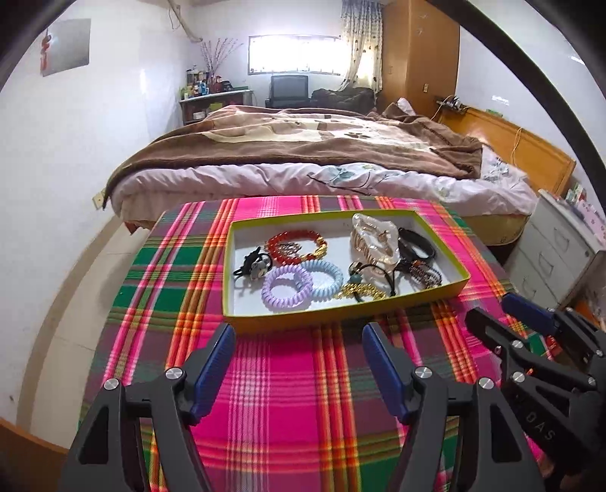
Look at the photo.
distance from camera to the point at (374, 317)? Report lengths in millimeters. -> 234 mm.
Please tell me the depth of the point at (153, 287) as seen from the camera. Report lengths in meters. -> 0.251 m.
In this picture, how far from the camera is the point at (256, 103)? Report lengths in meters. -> 2.221 m.
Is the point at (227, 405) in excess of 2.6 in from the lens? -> Yes.
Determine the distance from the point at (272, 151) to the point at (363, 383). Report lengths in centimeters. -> 74.2 cm.
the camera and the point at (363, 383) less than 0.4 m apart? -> Yes.
